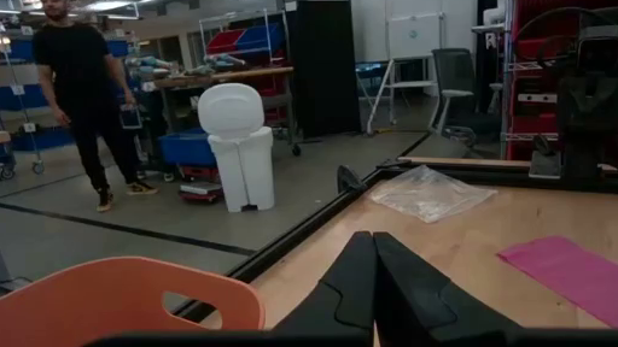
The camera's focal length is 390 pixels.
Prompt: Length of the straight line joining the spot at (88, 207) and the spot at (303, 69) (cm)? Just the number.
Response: 270.6

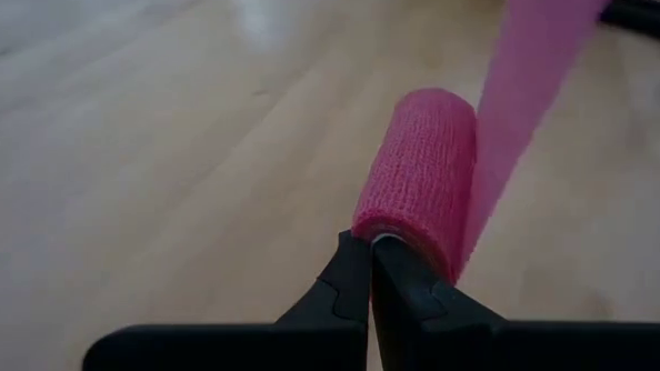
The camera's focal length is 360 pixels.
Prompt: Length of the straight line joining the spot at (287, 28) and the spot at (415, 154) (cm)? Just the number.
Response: 24.6

